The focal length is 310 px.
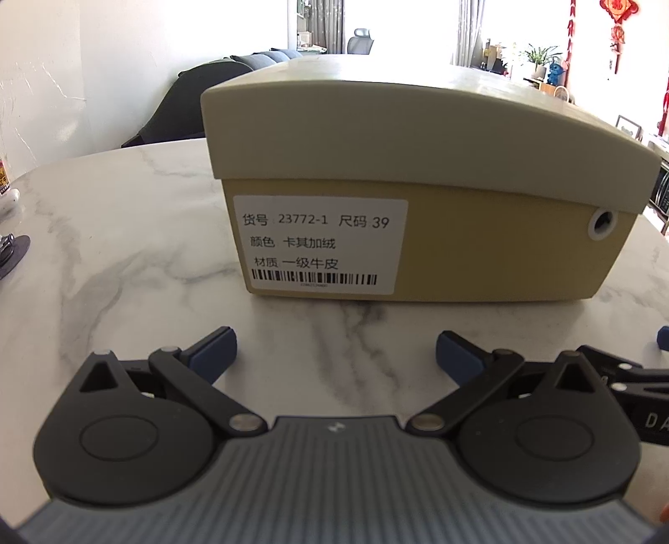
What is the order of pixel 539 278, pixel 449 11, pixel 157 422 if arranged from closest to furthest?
1. pixel 157 422
2. pixel 539 278
3. pixel 449 11

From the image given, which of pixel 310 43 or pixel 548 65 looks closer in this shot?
pixel 548 65

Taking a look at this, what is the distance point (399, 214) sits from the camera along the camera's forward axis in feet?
0.42

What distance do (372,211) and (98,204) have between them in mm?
316

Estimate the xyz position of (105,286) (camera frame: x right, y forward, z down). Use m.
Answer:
(-0.165, 0.176, 0.020)

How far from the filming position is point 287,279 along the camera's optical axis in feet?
0.51

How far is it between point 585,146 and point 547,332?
0.376 feet

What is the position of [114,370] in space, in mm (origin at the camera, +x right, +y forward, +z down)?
(-65, 69, 32)

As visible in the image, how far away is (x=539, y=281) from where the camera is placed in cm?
15.4

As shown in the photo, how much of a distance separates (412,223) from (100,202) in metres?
0.33

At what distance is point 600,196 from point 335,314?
0.15 meters

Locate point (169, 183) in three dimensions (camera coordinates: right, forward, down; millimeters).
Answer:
(-179, 295, -80)

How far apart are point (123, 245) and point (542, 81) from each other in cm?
357.3

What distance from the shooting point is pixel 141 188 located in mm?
291

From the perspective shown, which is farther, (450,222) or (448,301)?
(448,301)

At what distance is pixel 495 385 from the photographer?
71 millimetres

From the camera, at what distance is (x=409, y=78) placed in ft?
0.34

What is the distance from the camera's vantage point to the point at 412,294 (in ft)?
0.54

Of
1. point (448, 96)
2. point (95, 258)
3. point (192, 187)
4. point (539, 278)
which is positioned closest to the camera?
point (448, 96)

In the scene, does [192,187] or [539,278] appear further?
[192,187]

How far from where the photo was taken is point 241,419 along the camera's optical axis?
0.200 feet

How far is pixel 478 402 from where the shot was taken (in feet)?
0.21

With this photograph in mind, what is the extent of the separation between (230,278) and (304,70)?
0.425ft
